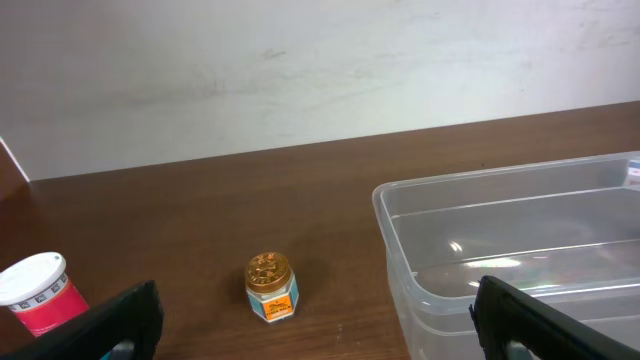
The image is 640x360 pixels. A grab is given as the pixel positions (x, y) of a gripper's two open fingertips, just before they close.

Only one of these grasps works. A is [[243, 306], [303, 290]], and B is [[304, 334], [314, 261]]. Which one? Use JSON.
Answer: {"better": "A", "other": "slips"}

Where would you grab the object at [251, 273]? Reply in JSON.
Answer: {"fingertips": [[238, 304], [306, 281]]}

